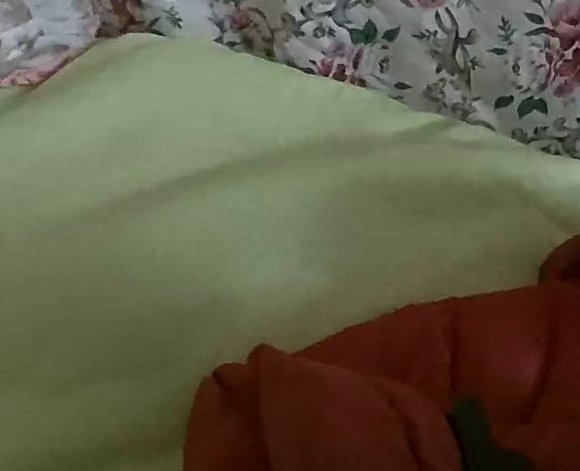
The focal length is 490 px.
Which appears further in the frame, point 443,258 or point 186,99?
point 186,99

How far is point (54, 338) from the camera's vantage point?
0.588 feet

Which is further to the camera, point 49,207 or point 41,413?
point 49,207

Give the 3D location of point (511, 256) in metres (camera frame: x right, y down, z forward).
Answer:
(0.095, 0.008, 0.199)

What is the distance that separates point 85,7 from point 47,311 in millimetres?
201

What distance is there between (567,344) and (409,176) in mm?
104

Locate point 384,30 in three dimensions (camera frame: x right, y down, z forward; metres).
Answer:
(0.044, -0.108, 0.240)

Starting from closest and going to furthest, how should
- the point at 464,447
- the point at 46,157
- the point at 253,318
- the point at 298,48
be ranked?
the point at 464,447
the point at 253,318
the point at 46,157
the point at 298,48

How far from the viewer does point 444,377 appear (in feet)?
0.487

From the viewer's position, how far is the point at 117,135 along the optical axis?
0.226 metres

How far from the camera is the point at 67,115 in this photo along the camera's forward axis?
0.758ft

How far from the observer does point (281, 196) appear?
0.211m

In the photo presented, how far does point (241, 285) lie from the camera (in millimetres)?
190

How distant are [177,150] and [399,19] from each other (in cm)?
12.6

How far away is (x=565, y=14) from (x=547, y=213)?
0.099m

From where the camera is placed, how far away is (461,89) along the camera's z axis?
24.7 cm

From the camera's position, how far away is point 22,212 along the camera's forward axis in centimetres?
20.8

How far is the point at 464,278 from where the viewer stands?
0.633 feet

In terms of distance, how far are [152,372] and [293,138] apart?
12.0 cm

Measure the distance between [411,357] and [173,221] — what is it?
0.111 meters

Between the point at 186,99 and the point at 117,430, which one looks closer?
the point at 117,430

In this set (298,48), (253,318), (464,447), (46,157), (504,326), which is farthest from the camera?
(298,48)

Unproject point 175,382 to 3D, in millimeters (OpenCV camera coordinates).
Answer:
(-44, 52, 173)
